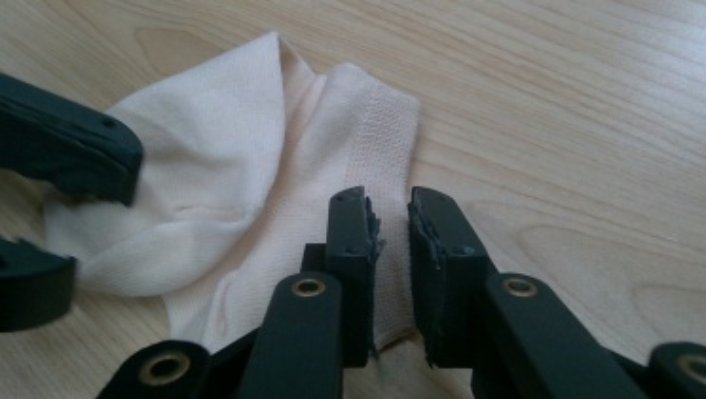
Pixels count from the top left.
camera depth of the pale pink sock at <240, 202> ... 4 inches
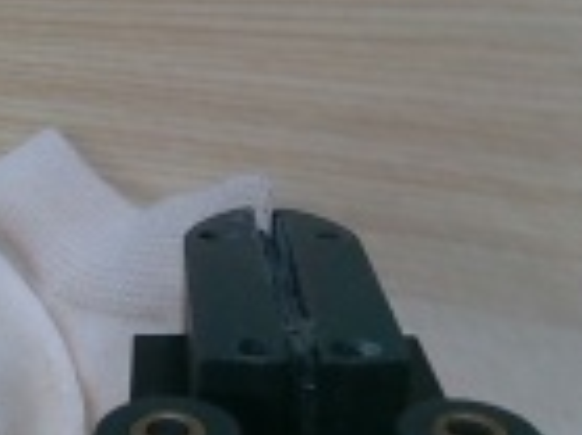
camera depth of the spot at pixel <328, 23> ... 6 inches
